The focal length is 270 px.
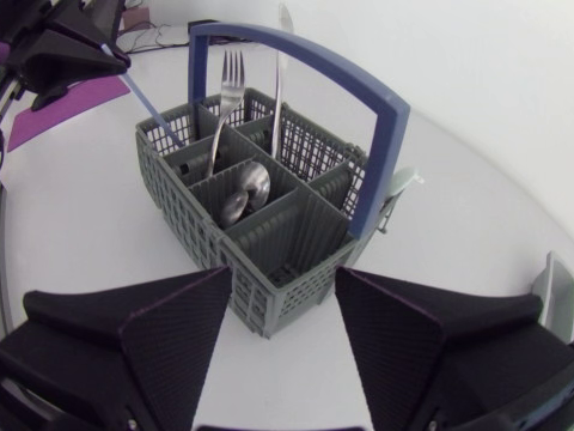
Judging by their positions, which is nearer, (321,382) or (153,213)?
(321,382)

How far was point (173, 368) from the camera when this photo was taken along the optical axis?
6.4 cm

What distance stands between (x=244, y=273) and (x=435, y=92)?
2.128ft

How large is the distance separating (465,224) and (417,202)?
0.091m

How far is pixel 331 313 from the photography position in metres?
0.257

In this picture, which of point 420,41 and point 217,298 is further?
point 420,41

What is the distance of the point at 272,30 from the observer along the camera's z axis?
14.8cm

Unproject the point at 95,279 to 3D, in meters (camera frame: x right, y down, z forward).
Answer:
(-0.210, 0.073, 0.239)

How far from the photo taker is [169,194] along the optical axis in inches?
8.21

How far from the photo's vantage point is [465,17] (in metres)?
0.384

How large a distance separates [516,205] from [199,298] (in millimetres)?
610

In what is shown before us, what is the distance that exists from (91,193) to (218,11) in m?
1.114

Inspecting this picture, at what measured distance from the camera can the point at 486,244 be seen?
0.340 m

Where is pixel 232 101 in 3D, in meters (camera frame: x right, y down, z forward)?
(-0.052, -0.108, 0.238)

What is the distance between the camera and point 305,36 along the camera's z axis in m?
0.743

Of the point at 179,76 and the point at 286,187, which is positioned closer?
the point at 286,187

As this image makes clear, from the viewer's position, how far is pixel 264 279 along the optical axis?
0.483 ft
